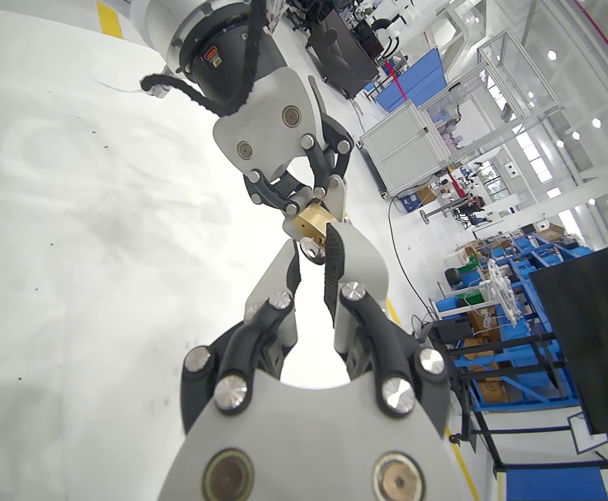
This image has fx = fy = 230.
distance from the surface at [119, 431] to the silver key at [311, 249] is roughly 241 millimeters
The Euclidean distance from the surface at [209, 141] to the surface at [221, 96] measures 306 millimeters.
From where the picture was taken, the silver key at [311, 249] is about 156 millimeters away.
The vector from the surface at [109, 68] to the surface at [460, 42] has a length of 8558 millimeters.
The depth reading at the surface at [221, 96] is 130 millimeters.
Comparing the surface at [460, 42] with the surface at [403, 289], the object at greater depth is the surface at [460, 42].
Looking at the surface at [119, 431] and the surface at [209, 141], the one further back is the surface at [209, 141].
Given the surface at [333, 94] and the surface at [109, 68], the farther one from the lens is the surface at [333, 94].
